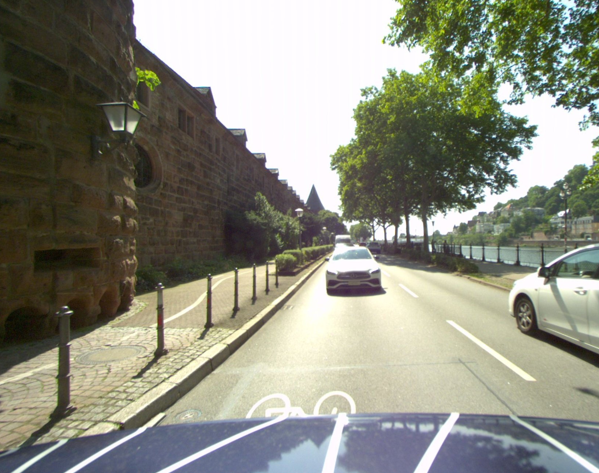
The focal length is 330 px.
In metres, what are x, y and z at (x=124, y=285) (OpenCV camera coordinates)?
(-3.47, 1.02, 7.32)

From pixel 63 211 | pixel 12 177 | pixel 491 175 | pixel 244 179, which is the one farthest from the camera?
pixel 491 175

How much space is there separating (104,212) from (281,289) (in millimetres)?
6124

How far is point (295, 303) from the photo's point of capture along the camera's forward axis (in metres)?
9.97

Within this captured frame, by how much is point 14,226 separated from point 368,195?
54.3m

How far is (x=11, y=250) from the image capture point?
4951 millimetres

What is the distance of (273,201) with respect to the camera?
37.7 meters

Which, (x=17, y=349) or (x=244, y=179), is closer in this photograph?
(x=17, y=349)

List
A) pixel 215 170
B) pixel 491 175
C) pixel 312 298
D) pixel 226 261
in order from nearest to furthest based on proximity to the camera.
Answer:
pixel 312 298 < pixel 226 261 < pixel 215 170 < pixel 491 175

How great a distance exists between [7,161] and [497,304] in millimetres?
10801

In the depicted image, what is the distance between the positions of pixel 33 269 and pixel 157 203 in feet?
30.1

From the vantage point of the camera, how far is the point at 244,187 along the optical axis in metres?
26.8

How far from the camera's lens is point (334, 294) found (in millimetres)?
10957

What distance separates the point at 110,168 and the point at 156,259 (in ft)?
27.3

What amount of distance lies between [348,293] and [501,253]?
14687 mm

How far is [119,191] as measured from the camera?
705 centimetres

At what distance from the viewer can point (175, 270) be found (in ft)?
46.0

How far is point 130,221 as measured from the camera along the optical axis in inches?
304

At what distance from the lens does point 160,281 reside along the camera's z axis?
39.1ft

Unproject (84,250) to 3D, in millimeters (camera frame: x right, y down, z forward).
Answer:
(-3428, 242, 5969)

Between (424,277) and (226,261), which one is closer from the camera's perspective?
(424,277)

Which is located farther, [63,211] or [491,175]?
[491,175]

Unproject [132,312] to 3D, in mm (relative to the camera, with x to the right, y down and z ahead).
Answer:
(-3672, 1738, 8043)
